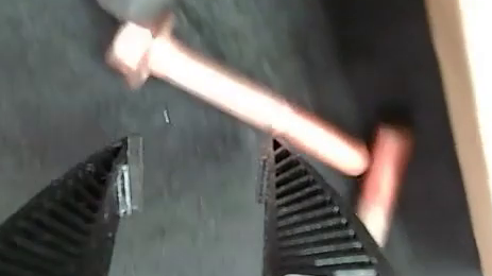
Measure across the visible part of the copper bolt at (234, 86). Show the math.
True span ~ 6.0 cm
Edges: (114, 37), (337, 128)
Apparent span = sqrt((337 - 114)**2 + (128 - 37)**2) = 241 px
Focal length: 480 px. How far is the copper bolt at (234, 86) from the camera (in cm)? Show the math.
Depth = focal length * true span / apparent span = 480 * 6.0 / 241 = 12.0 cm
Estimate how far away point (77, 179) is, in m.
0.109
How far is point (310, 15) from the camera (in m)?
0.108
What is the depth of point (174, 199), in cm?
14.7
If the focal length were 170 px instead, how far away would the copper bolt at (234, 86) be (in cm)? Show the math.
Depth = focal length * true span / apparent span = 170 * 6.0 / 241 = 4.2 cm
